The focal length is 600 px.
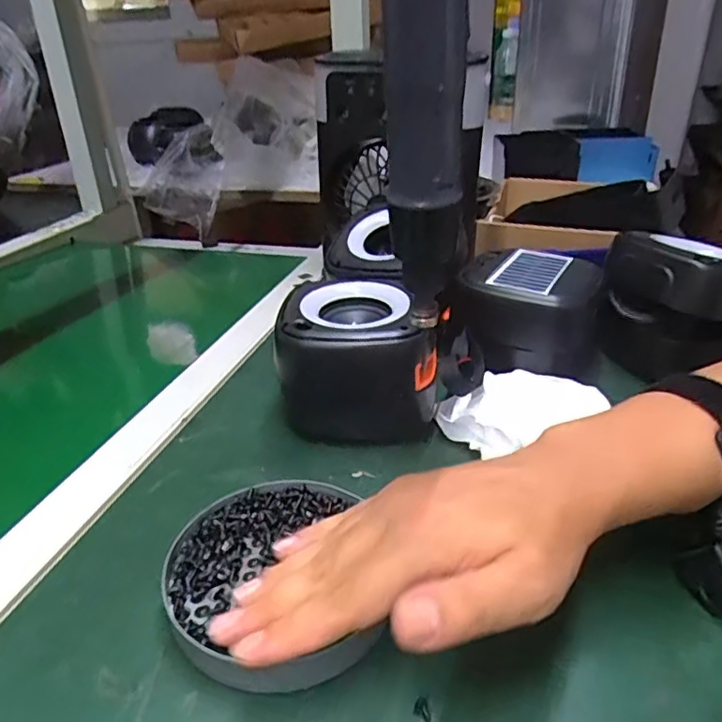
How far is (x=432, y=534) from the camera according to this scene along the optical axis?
245 millimetres

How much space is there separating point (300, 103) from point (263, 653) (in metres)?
1.042

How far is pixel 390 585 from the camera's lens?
0.789 feet

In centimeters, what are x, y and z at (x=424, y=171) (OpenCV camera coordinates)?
(2.6, -7.8, 24.6)

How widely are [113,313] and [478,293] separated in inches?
30.65

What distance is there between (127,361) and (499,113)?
1.484m

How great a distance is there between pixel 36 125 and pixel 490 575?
1780 mm

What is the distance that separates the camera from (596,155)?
100.9 cm

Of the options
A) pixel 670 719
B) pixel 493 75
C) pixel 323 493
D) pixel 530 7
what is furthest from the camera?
pixel 493 75

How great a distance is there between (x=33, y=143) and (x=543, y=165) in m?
1.357

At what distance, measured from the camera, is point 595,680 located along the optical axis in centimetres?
26.6

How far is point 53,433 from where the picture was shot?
1.077 m

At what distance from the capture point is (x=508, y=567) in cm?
23.6

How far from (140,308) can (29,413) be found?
0.861 ft

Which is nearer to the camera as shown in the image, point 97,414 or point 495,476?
point 495,476

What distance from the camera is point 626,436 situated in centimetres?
29.6

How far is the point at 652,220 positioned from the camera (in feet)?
2.258

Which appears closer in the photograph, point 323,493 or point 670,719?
point 670,719

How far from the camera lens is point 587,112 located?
1715 mm

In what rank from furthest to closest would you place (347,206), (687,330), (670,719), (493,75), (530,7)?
(493,75), (530,7), (347,206), (687,330), (670,719)

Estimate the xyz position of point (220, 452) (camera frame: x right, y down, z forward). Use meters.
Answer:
(-0.097, 0.063, 0.417)

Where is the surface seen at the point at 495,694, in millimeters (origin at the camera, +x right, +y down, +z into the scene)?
(58, 144, 261)

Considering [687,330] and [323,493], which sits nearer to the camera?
[323,493]
